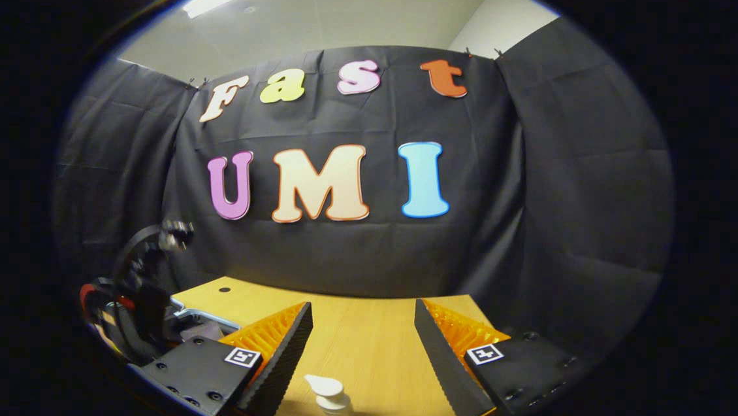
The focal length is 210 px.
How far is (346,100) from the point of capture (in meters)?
0.796

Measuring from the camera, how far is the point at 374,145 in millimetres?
789

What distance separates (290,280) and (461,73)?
4.502 feet

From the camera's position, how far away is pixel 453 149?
773 millimetres

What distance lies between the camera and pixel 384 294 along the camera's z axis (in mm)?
784

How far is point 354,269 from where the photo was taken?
78.6 cm

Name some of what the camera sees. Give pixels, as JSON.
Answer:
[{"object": "pump bottle", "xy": [332, 399]}]

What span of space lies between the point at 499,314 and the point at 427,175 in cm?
89.3

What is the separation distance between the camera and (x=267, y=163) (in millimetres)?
781

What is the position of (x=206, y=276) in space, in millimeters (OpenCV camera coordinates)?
(-857, 407, 802)

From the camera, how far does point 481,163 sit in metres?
0.756

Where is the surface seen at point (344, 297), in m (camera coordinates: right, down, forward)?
(-0.097, 0.409, 0.767)

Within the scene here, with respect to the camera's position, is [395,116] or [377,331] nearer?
[377,331]

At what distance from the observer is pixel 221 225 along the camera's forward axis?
0.787 metres

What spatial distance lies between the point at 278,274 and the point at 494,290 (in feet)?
3.235

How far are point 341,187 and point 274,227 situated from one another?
0.332 meters
